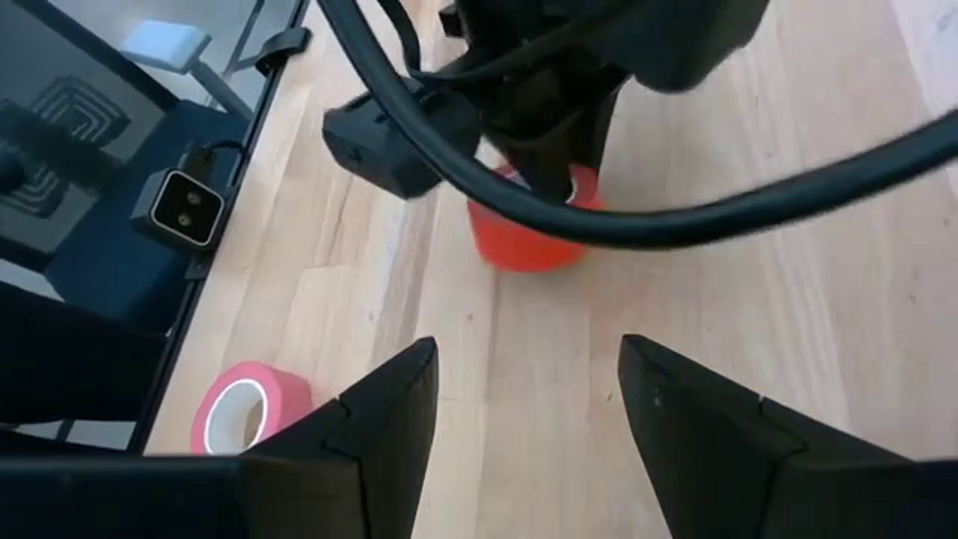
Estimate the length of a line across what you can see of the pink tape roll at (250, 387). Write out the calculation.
True size ~ 6.1 cm
Edges: (192, 433), (297, 377)
Size in the image = sqrt((297 - 192)**2 + (433 - 377)**2) = 119 px
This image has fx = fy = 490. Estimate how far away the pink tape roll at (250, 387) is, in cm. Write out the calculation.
Depth = focal length * true size / size in the image = 490 * 6.1 / 119 = 25.1 cm
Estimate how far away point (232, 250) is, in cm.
35.2
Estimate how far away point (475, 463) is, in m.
0.217
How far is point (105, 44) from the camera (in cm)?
101.6
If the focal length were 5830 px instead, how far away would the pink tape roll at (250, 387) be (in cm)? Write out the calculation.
Depth = focal length * true size / size in the image = 5830 * 6.1 / 119 = 298.8 cm
